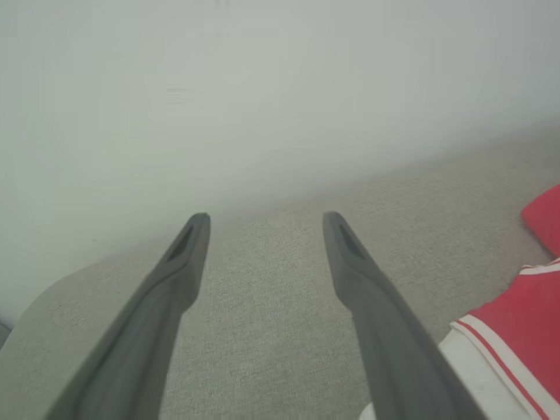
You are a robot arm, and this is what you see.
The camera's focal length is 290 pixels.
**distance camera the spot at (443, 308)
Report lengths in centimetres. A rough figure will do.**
Somewhere near 25 centimeters.

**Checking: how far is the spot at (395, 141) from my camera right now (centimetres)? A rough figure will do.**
It's 56 centimeters away.

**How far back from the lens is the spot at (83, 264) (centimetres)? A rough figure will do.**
Somewhere near 59 centimeters.

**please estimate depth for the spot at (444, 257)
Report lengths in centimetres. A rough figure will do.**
Approximately 29 centimeters.

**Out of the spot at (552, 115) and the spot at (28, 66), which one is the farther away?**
That's the spot at (552, 115).

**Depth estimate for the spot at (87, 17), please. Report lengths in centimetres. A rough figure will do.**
35 centimeters.

